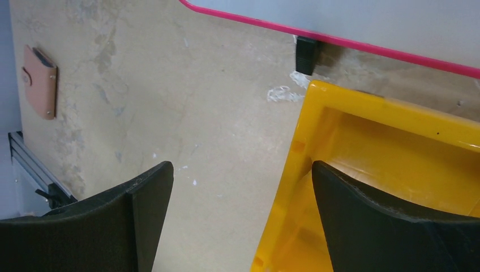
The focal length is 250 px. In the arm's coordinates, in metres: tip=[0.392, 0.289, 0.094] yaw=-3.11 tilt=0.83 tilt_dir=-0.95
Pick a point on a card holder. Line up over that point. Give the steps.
Card holder: pixel (39, 69)
Going straight down, the gripper lands at: (289, 139)
Error right in the image ≈ -0.421 m
Error up in the image ≈ 0.069 m
Image right, in the arm's axes = (cos(yaw), sin(yaw)) = (cos(-3.11), sin(-3.11)) = (-1.000, -0.032)
Image up, in the arm's axes = (-sin(yaw), cos(yaw)) = (0.032, -1.000)
Move = error right * image right + error up * image up = -0.421 * (-1.000, -0.032) + 0.069 * (0.032, -1.000) = (0.423, -0.056) m
Target = tip + move = (0.392, 0.289) + (0.423, -0.056) = (0.815, 0.233) m
Length of the move = sqrt(0.423^2 + (-0.056)^2) = 0.427 m
Lined up before the move (within 0.02 m)? 0.427 >= 0.02, so no
